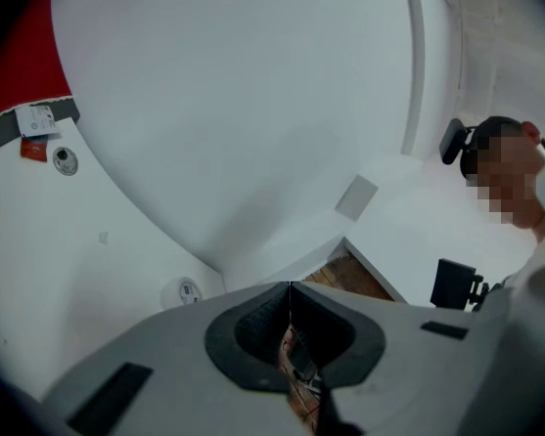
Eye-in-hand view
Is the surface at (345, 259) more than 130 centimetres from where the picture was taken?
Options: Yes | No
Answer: No
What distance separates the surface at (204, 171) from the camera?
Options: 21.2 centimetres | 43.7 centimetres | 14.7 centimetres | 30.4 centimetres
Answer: 43.7 centimetres
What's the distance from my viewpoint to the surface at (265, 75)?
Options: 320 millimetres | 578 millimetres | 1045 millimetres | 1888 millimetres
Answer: 320 millimetres
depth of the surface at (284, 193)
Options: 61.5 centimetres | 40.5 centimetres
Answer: 61.5 centimetres
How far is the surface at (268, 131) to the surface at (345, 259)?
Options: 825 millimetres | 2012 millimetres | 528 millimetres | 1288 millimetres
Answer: 825 millimetres
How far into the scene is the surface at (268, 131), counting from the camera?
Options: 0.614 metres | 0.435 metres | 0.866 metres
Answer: 0.435 metres
